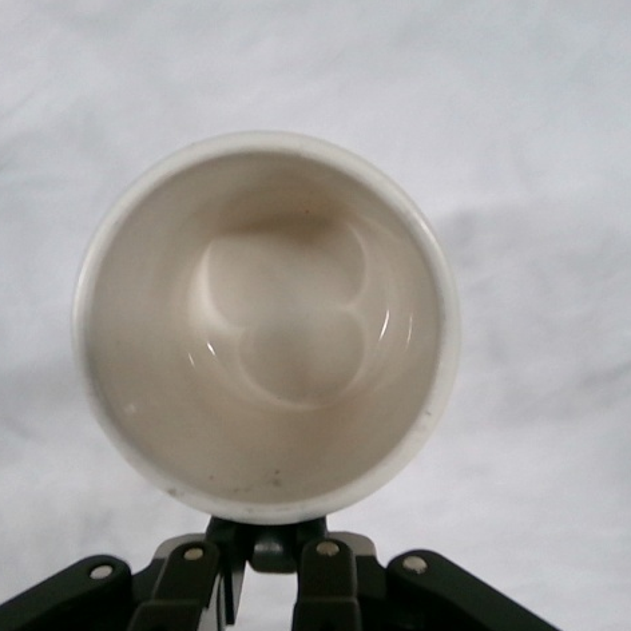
open gripper how much for the white mug, in metres? Roughly is fine. Digits only.
0.09

Which of the two, the white mug or the cloth, is further from the camera?
cloth

